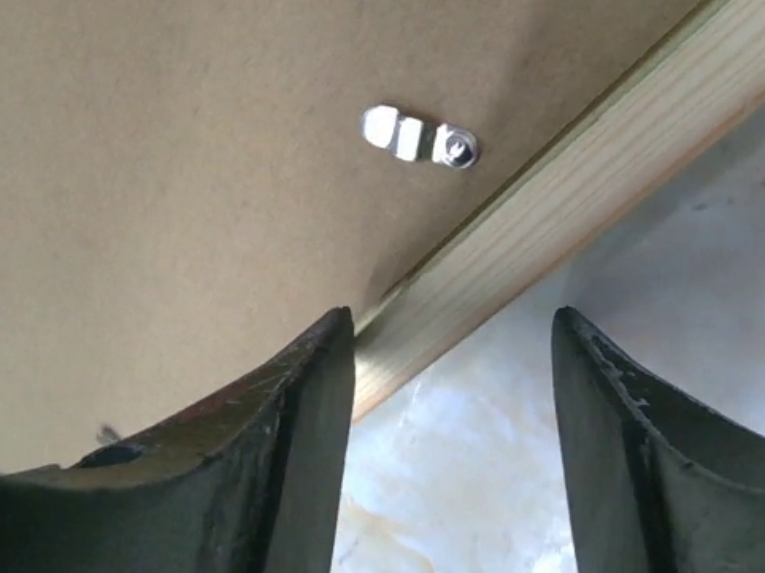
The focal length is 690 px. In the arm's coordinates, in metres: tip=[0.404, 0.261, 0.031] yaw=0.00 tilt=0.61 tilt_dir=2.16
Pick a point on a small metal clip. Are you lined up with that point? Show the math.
Small metal clip: at (415, 138)
Going straight down, the gripper lands at: (455, 321)
Offset right in the picture ≈ -0.008 m
Offset up in the picture ≈ 0.040 m
Picture right, in the arm's axes = (cos(yaw), sin(yaw)) = (cos(0.00), sin(0.00)) = (1.000, 0.000)
Picture up, in the arm's axes = (-sin(yaw), cos(yaw)) = (0.000, 1.000)
Move = offset right · picture right + offset up · picture up = -0.008 · (1.000, 0.000) + 0.040 · (0.000, 1.000) = (-0.008, 0.040) m
Goal = tip + move = (0.404, 0.261) + (-0.008, 0.040) = (0.396, 0.301) m
Distance to move = √((-0.008)² + 0.040²) = 0.041 m
Lined up (within 0.02 m)? 0.041 ≥ 0.02, so no
